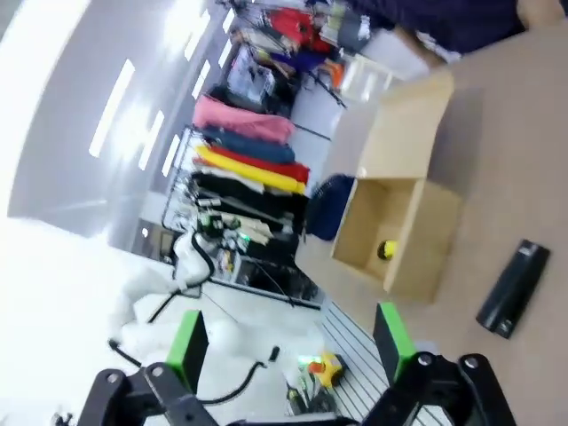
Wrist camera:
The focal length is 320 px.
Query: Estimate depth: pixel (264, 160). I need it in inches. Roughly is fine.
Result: It's roughly 82 in from the lens.
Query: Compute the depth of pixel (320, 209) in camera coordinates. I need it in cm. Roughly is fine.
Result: I'd estimate 83 cm.
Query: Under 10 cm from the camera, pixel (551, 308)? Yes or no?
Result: No
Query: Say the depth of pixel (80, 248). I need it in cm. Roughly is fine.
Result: Maybe 183 cm.
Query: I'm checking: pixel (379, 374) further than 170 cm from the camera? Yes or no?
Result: No
